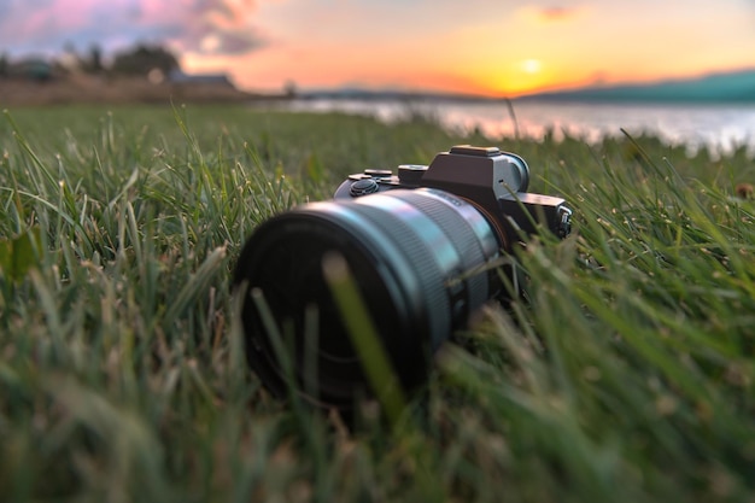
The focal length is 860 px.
What depth does the camera see the lens zoom ring at pixel (417, 264) at? Answer in mm. Number only.
=> 411
How long is the lens zoom ring at pixel (417, 264), as best you can tell? Answer in mm. Number only.
=> 71
